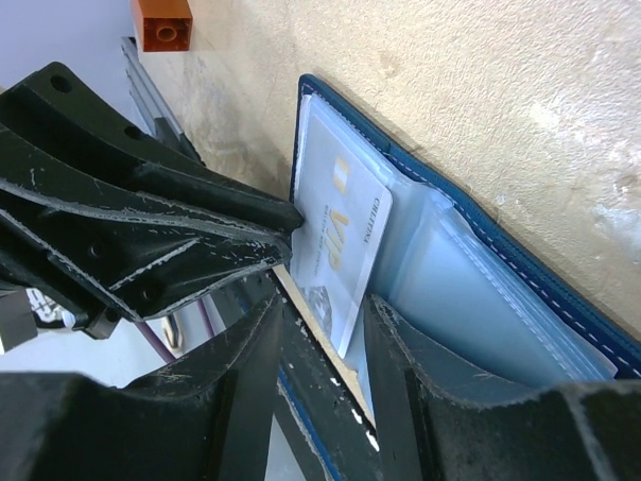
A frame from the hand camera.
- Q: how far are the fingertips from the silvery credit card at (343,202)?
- 37 mm
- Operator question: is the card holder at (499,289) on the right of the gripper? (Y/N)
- Y
